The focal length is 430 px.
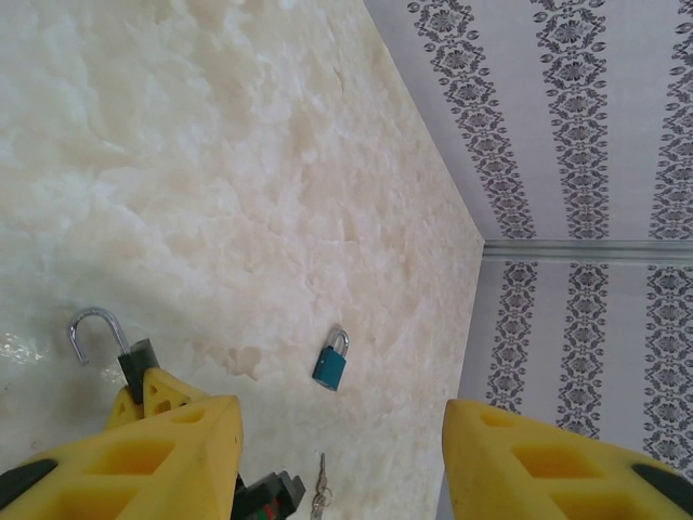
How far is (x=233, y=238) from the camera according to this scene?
13.55 inches

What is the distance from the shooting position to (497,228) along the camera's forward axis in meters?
0.925

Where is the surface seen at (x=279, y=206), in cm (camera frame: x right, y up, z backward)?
(-5.4, 5.2, -38.8)

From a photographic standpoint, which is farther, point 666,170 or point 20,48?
point 666,170

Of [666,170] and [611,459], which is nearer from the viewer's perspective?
[611,459]

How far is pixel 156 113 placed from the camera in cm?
28.3

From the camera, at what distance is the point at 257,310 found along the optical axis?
1.209 feet

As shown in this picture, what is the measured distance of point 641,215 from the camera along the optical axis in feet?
2.476

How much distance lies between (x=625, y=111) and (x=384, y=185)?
0.345 m

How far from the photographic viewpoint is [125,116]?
26.6 centimetres

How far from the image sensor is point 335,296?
467 mm

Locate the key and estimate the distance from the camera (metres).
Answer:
[321,493], 0.455 metres

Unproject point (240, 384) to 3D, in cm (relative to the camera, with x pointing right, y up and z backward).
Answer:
(-8.2, -10.1, -35.5)

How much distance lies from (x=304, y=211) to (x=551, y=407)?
26.25 inches

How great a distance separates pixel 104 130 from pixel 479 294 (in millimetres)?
858

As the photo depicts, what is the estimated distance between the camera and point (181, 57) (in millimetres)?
298

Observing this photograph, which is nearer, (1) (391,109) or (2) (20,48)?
(2) (20,48)

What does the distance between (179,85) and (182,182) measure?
2.67 inches
